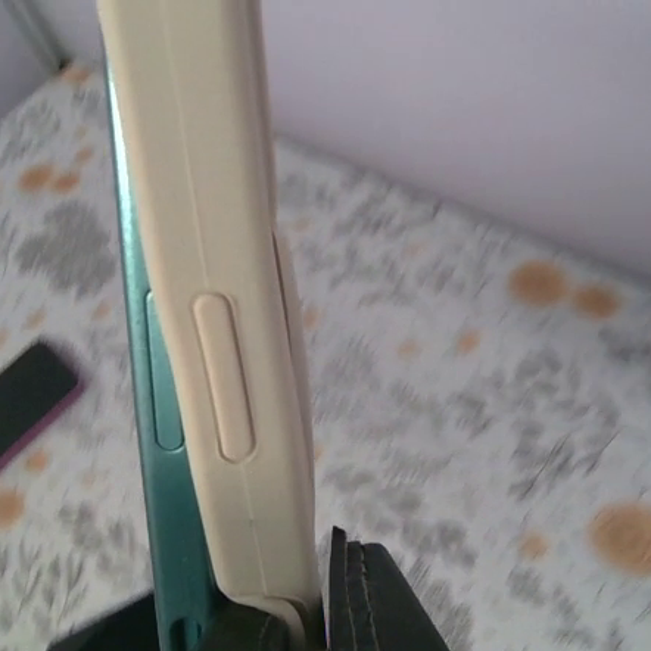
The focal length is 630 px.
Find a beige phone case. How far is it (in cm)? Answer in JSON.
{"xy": [184, 44], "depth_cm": 5.1}
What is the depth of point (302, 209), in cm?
53.2
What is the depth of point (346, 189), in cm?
53.2
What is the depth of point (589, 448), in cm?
37.7
